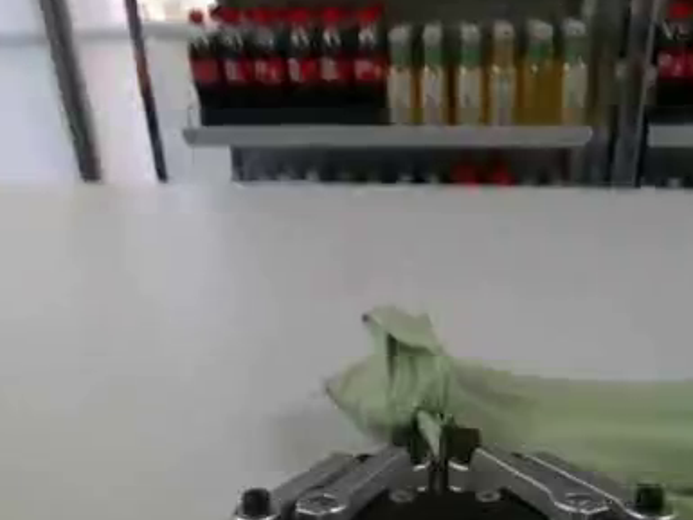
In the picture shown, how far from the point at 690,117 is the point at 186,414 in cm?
124.6

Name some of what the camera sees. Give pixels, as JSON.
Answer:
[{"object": "green cloth", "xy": [684, 441]}]

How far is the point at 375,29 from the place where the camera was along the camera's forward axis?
1265mm

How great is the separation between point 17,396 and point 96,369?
0.129ft

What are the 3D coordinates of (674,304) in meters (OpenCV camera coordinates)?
(0.207, 0.028, 0.357)

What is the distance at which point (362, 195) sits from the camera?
1.948 feet

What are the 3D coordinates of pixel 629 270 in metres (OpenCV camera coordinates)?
(0.201, 0.008, 0.407)

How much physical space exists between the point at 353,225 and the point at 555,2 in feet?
3.916

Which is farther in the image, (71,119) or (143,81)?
(71,119)

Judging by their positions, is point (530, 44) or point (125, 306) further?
point (530, 44)

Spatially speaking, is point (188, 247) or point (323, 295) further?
point (188, 247)

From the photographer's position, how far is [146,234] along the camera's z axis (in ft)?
1.726

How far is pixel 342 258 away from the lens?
0.460m

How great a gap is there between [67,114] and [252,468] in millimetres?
2069

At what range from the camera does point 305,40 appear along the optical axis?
1.285 meters

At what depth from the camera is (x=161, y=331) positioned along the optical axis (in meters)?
0.373

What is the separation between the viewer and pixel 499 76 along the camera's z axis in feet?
4.058

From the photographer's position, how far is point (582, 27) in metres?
1.199
